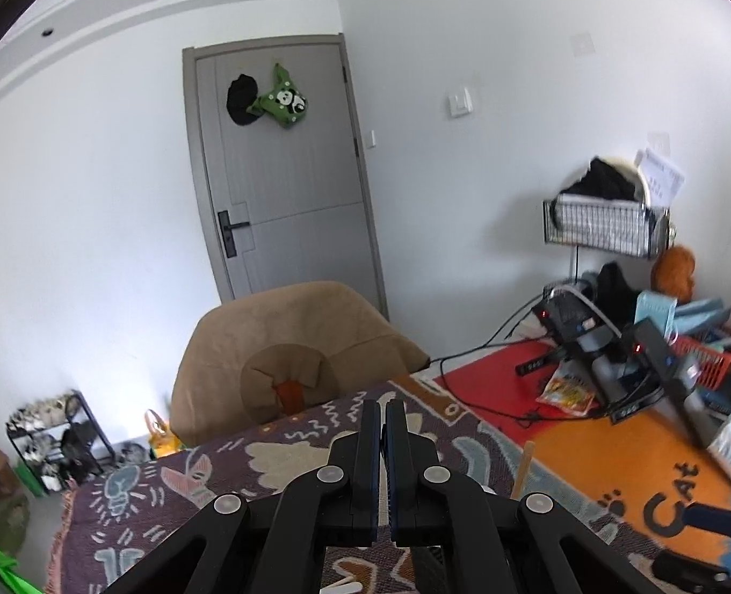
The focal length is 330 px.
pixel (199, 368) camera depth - 24 inches
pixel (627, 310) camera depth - 18 inches
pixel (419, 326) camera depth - 63 inches
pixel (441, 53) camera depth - 35 inches
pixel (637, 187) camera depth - 19 inches
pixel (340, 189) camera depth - 66 inches
